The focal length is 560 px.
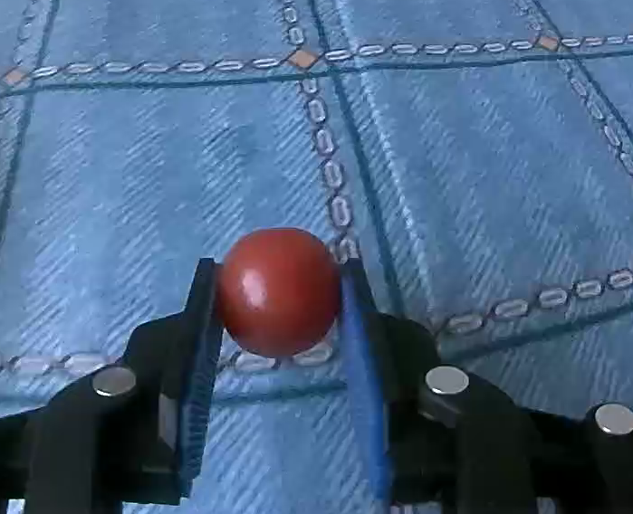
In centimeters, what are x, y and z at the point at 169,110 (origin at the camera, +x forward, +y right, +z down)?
(20.3, -5.6, -5.5)

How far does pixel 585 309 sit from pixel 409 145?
3.49 inches

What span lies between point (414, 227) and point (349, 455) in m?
0.08

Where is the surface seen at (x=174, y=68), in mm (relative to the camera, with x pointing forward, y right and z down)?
(217, -59, -77)

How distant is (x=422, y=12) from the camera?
25.3 cm

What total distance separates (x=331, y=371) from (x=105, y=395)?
0.08 meters

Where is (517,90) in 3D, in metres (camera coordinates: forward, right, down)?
(0.227, 0.090, -0.069)

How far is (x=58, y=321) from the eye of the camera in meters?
0.15

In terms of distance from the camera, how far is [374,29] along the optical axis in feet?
0.79

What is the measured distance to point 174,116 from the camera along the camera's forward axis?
0.661 feet

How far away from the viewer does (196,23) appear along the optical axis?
235 mm

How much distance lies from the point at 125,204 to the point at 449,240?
108mm

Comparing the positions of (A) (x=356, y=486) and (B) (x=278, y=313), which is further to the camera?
(A) (x=356, y=486)

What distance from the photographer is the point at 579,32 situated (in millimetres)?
256

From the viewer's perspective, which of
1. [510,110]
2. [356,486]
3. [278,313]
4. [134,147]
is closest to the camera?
[278,313]

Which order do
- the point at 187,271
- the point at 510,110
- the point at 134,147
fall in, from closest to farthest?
the point at 187,271 < the point at 134,147 < the point at 510,110

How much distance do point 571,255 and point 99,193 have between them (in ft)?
0.54

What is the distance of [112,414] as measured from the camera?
0.256ft

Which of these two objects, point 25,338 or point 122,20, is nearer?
point 25,338

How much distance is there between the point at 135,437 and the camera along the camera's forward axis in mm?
79

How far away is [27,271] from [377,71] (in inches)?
6.25

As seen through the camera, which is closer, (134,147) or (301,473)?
(301,473)

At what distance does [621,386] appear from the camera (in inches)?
6.09
